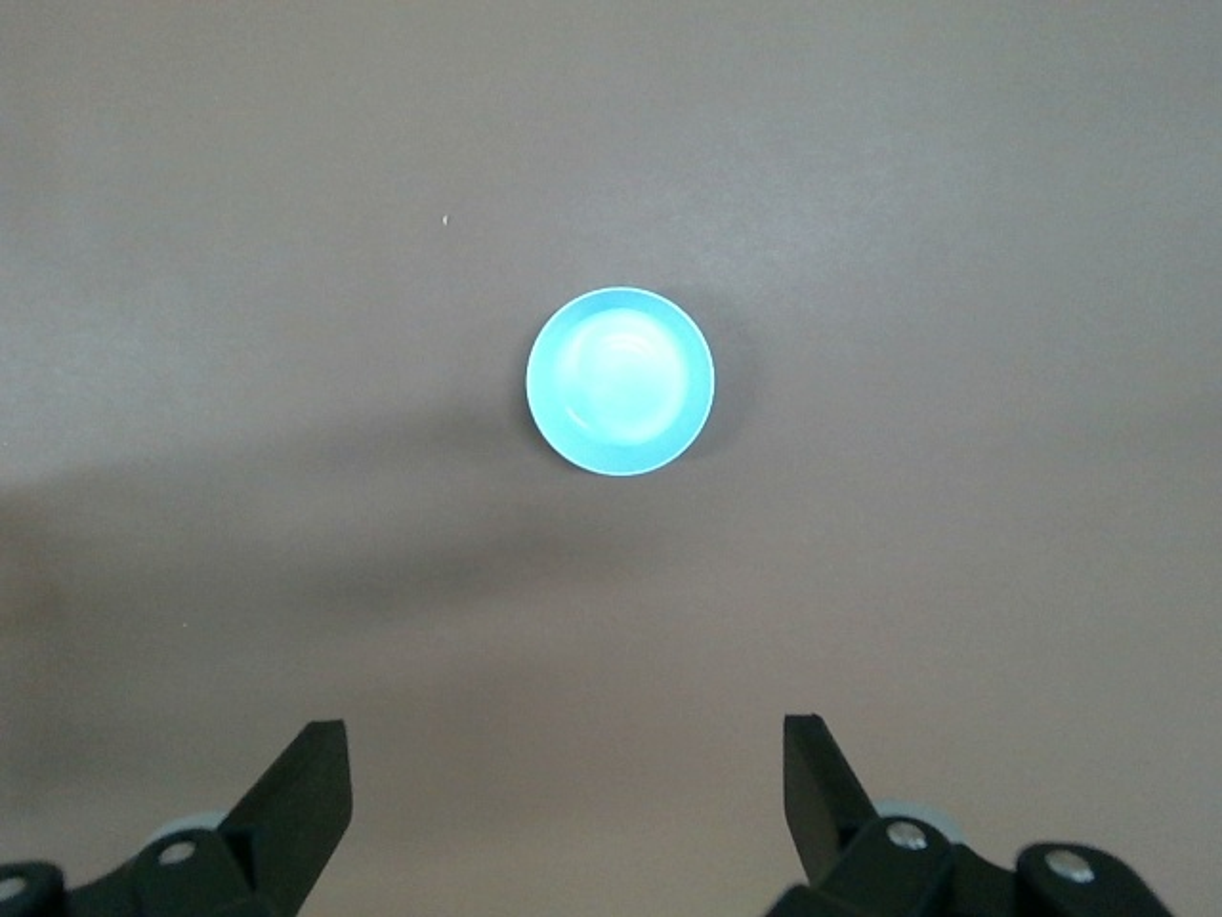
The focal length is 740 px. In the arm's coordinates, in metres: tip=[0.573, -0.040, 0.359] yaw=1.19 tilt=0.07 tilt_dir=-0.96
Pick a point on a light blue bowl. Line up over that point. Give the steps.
Light blue bowl: at (621, 362)
Spot straight below the gripper: (614, 460)
Gap right in the image ≈ 0.005 m
Gap up in the image ≈ 0.066 m
Image right, in the arm's axes = (cos(yaw), sin(yaw)) = (cos(1.19), sin(1.19)) = (0.372, 0.928)
Image up, in the arm's axes = (-sin(yaw), cos(yaw)) = (-0.928, 0.372)
Move = gap right * image right + gap up * image up = 0.005 * (0.372, 0.928) + 0.066 * (-0.928, 0.372) = (-0.059, 0.029) m
Target = tip + move = (0.573, -0.040) + (-0.059, 0.029) = (0.514, -0.011) m
Distance to move = sqrt((-0.059)^2 + 0.029^2) = 0.066 m
Lined up already (within 0.02 m)? 0.066 >= 0.02, so no
